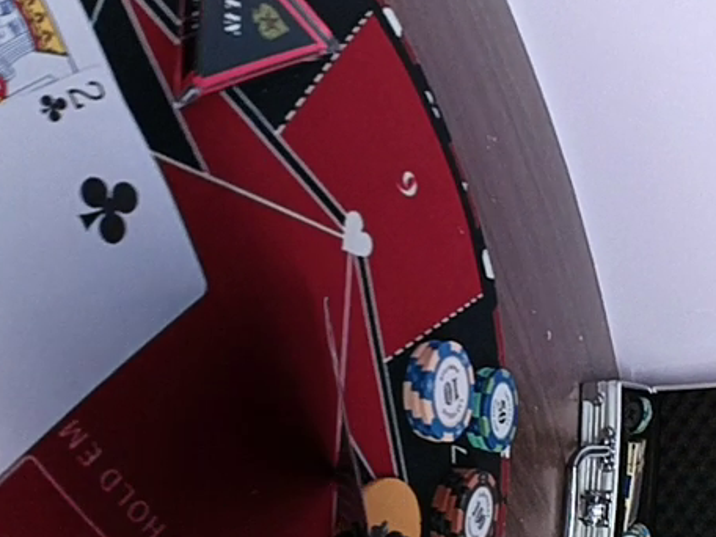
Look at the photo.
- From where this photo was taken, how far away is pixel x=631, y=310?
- 51.0 cm
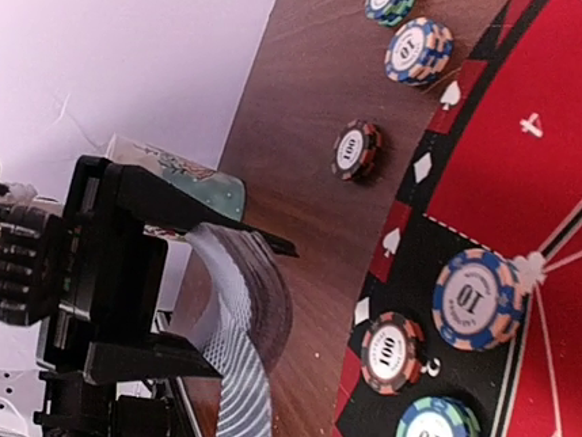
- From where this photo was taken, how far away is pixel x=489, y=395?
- 16.2 cm
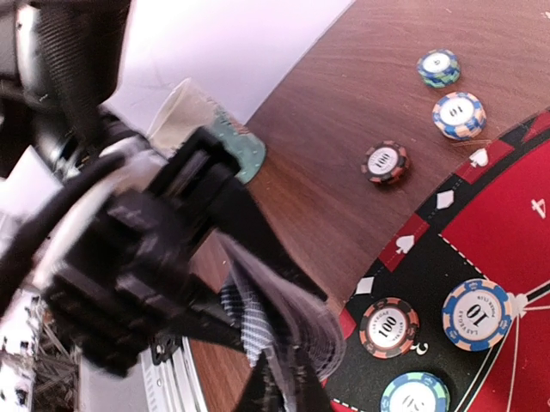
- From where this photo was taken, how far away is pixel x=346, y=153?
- 27.7 cm
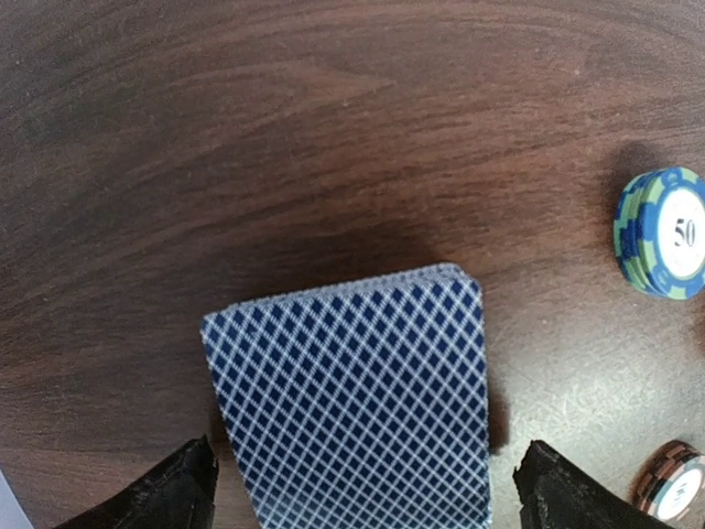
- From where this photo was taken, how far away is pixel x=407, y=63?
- 8.8 cm
